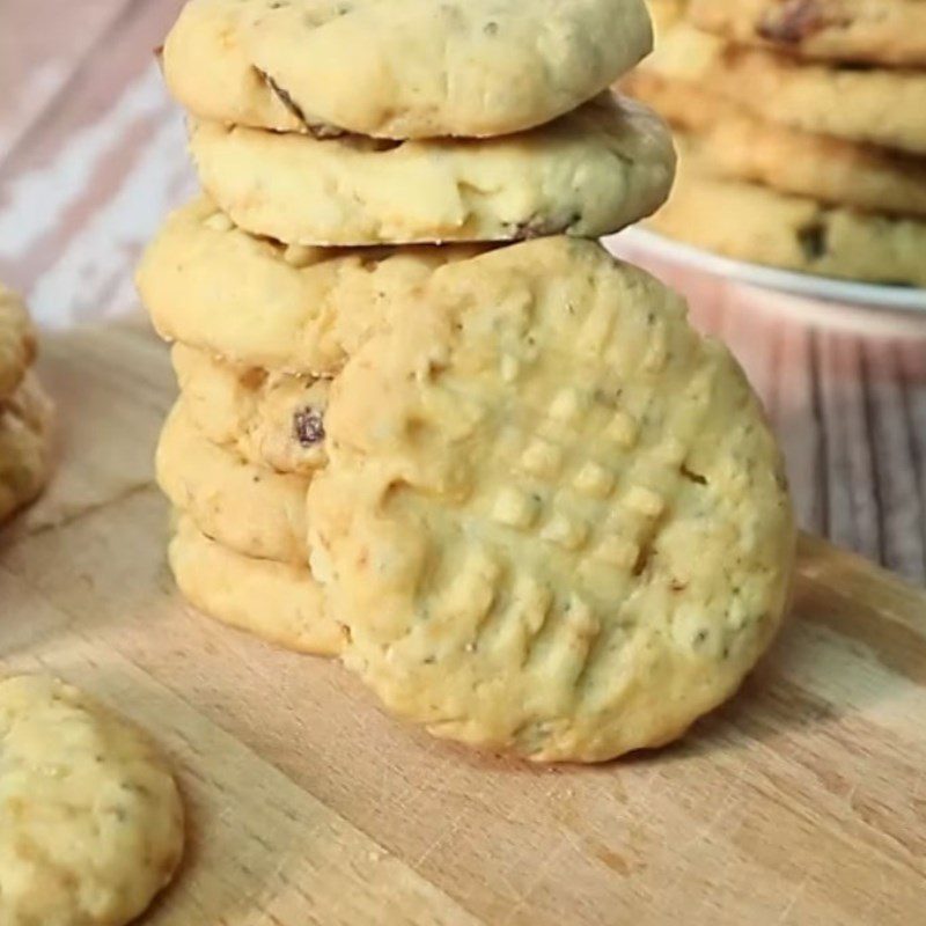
**Question:** If I'm looking through this camera, how far away is the cookie at (549, 511)?
**Answer:** 10.8 inches

**Question:** What depth would a depth sensor at the camera report for the surface at (759, 690)?
**Answer:** 11.7 inches

**Question:** So is the surface at (435, 24) further from the camera than 7 inches, would you say?
**Answer:** Yes

